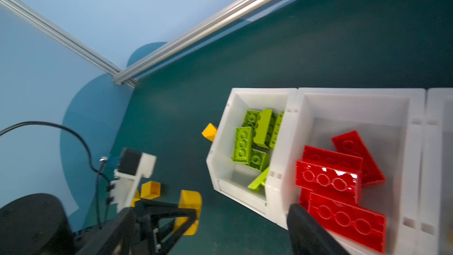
If only the gripper can be moved, which way, left or right, should it go in the camera image to line up with the red lego at x=358, y=224?
right
To bring the camera into contact with one of the red lego at x=358, y=224 or the yellow brick at x=151, y=188, which needs less travel?
the red lego
A crop window starts centred on the image; to bring it closer to the yellow brick at x=151, y=188, should it slide right or left?
left
